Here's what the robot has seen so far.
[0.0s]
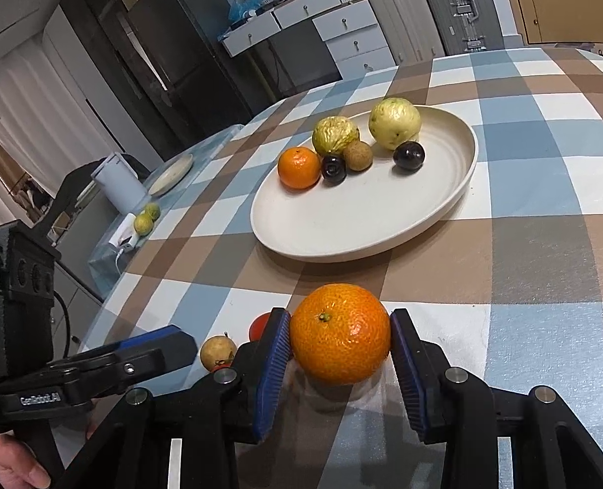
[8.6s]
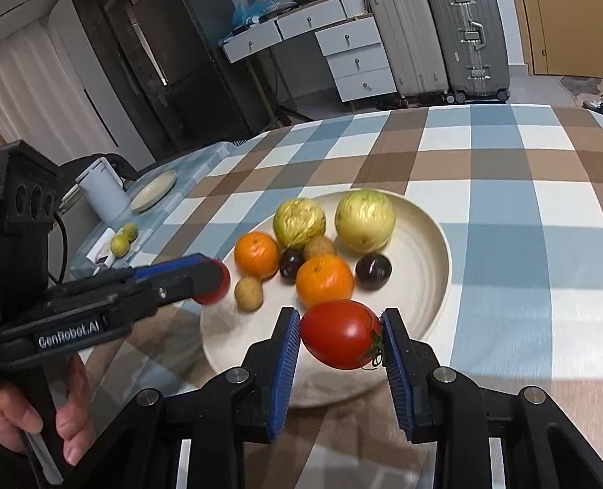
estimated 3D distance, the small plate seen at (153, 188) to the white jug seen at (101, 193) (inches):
10.9
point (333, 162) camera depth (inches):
15.7
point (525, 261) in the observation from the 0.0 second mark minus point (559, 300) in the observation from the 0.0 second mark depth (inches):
1.0
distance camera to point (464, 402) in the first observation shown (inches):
2.3
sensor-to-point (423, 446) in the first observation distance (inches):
4.3
